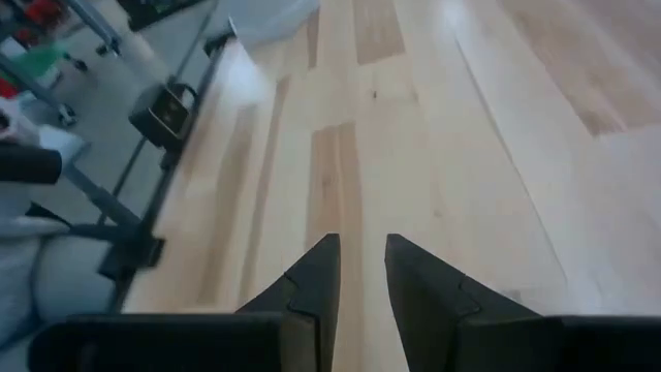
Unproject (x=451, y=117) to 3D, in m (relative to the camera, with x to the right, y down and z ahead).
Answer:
(0.086, -0.052, 0.239)

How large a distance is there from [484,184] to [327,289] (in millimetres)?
159

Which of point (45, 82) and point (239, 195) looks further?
point (45, 82)

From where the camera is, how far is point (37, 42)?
3.242m

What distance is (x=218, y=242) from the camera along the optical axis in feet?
0.812

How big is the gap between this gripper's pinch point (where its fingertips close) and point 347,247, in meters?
0.098

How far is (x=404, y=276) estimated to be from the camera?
0.086m

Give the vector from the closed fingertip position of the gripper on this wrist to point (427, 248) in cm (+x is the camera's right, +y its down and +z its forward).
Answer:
(4.2, 1.4, 7.8)

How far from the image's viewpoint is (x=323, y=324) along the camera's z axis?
6.6cm

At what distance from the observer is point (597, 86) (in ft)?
0.690

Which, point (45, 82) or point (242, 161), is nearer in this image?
point (242, 161)

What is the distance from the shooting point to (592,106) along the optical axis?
202 millimetres

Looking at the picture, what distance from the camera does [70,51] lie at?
3600mm

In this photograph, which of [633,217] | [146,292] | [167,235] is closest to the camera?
[633,217]

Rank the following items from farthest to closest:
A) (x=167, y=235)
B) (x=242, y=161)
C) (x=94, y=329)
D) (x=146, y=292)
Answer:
1. (x=242, y=161)
2. (x=167, y=235)
3. (x=146, y=292)
4. (x=94, y=329)

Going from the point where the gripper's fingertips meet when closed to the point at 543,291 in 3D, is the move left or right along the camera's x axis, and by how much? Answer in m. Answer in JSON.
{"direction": "right", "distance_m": 0.087}

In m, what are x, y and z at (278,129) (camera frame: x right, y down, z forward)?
(-0.049, -0.055, 0.306)

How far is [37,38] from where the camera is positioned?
10.640 ft

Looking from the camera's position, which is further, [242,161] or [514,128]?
[242,161]

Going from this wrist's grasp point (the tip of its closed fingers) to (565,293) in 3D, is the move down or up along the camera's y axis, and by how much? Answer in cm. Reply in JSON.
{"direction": "down", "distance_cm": 2.8}

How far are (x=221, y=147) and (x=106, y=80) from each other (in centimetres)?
382.5

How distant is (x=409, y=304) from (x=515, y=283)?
0.105m

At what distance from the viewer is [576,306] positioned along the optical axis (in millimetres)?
146

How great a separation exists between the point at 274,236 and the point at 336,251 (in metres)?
0.148

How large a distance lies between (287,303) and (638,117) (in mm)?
230

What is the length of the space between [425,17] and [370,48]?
0.206ft

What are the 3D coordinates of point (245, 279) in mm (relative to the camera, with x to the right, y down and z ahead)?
(-56, 59, 219)
